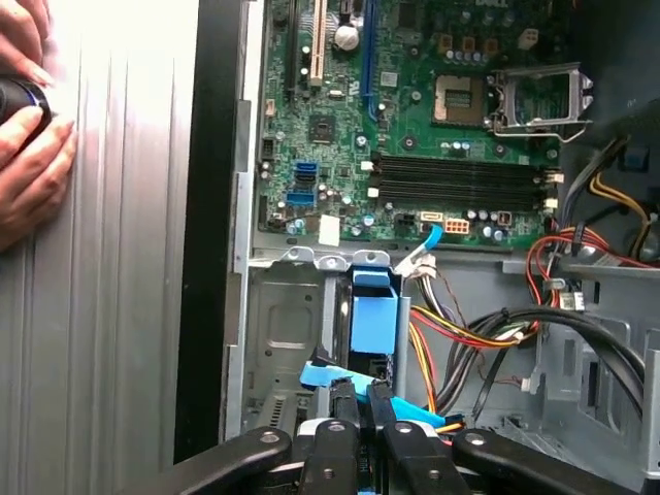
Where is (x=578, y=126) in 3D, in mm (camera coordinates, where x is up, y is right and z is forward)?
(97, 192, 311)

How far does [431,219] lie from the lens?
0.327 meters

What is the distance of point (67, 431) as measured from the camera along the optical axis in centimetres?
34.5

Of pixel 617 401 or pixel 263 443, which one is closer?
pixel 263 443

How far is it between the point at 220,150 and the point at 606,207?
1.089ft

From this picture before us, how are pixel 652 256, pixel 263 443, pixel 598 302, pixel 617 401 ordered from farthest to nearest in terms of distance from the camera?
1. pixel 652 256
2. pixel 617 401
3. pixel 598 302
4. pixel 263 443

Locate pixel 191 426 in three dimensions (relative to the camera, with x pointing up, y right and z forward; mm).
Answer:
(-74, -59, 173)

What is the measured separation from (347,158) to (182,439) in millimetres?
236

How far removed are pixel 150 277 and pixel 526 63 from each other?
362 mm

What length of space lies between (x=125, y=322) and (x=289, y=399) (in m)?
0.155

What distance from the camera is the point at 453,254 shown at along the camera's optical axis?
34.4 cm

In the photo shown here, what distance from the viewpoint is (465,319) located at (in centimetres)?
34.6

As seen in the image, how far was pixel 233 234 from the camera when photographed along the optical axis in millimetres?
179

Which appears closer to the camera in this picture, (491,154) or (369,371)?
(369,371)

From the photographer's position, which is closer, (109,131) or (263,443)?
(263,443)

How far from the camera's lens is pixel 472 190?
1.078 feet

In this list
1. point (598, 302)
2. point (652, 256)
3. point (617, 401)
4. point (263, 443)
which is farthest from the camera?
point (652, 256)

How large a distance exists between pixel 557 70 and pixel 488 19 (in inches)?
2.76

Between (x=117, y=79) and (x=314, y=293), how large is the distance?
0.248 meters

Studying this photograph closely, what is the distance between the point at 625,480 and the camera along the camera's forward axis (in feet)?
0.819

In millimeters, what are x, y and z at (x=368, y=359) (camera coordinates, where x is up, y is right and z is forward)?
(-51, 19, 196)

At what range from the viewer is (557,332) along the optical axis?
29.3 centimetres

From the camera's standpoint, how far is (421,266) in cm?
33.1
